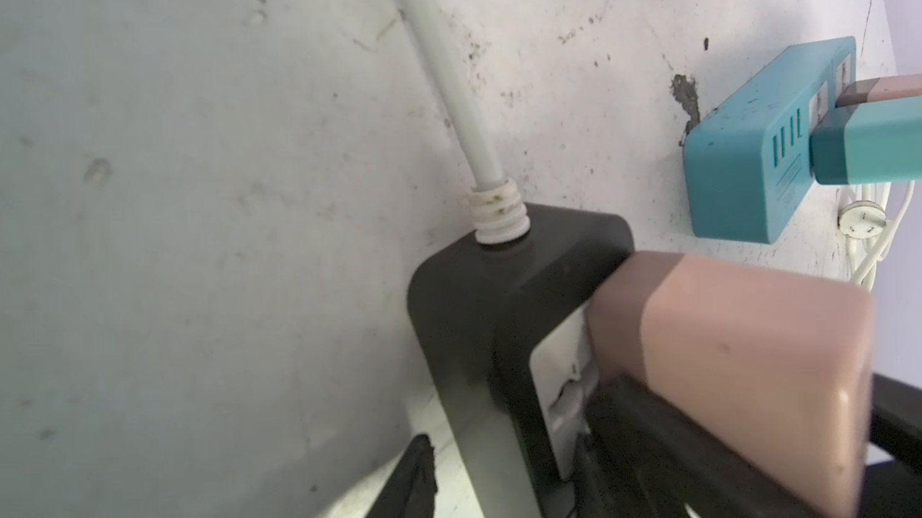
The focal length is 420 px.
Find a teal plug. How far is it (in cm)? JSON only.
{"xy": [880, 141], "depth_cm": 18.0}
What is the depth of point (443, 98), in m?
0.100
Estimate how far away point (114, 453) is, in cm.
6.6
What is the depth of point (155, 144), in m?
0.066
